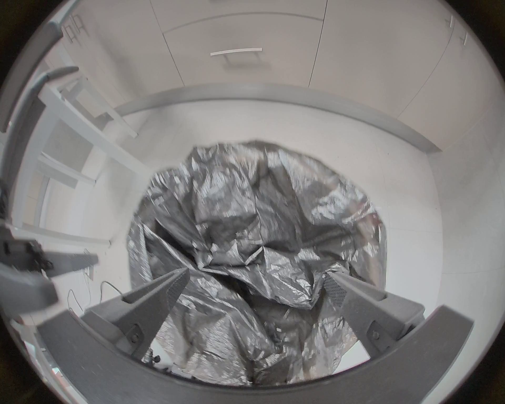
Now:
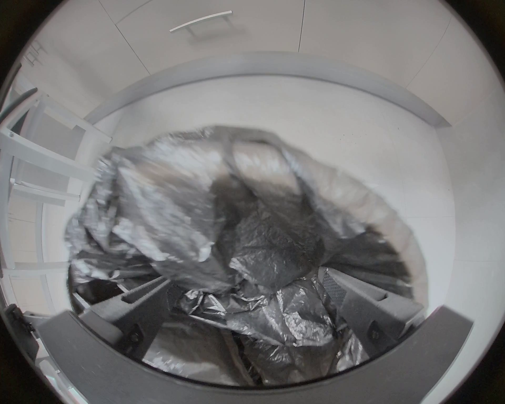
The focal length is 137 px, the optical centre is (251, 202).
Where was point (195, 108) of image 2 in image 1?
[219, 122]
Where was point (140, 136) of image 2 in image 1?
[167, 136]
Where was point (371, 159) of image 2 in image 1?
[359, 175]
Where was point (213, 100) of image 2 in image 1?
[234, 117]
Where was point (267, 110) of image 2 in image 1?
[278, 131]
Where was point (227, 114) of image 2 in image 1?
[246, 130]
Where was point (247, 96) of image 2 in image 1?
[263, 117]
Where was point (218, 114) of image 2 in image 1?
[238, 129]
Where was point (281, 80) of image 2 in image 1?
[291, 106]
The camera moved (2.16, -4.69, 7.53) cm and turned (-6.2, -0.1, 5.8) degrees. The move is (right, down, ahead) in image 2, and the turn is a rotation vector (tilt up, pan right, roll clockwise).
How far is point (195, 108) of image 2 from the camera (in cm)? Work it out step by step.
Match in image 1: (219, 122)
Lens distortion: too large to triangulate
Depth ≈ 35.5 cm
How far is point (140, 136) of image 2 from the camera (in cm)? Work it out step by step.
Match in image 1: (167, 136)
Lens distortion: too large to triangulate
Depth ≈ 36.5 cm
